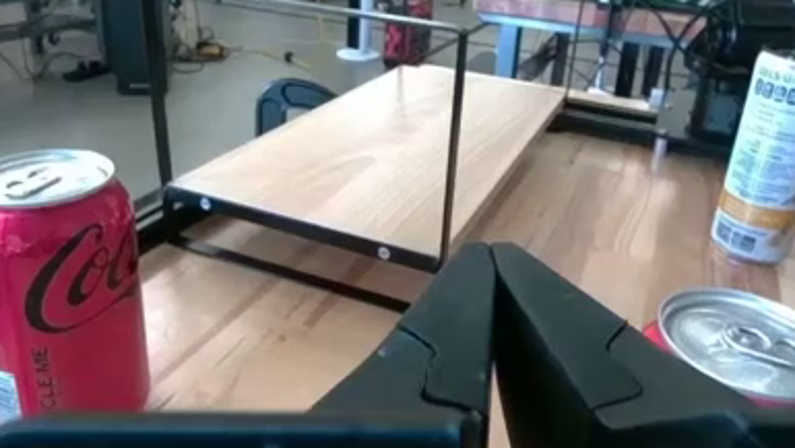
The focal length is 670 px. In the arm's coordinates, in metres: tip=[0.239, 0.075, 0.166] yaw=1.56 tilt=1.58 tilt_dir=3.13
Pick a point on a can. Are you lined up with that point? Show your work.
Can: at (775, 153)
Spot straight below the gripper: below the image
Offset right in the image ≈ 0.245 m
Offset up in the image ≈ 0.357 m
Image right, in the arm's axes = (cos(yaw), sin(yaw)) = (cos(1.56), sin(1.56)) = (0.011, 1.000)
Image up, in the arm's axes = (-sin(yaw), cos(yaw)) = (-1.000, 0.011)
Move = offset right · image right + offset up · image up = 0.245 · (0.011, 1.000) + 0.357 · (-1.000, 0.011) = (-0.354, 0.249) m
Target = tip + move = (0.239, 0.075) + (-0.354, 0.249) = (-0.115, 0.324) m
Length of the move = √((-0.354)² + 0.249²) = 0.433 m
Lined up (within 0.02 m)? 0.433 ≥ 0.02, so no
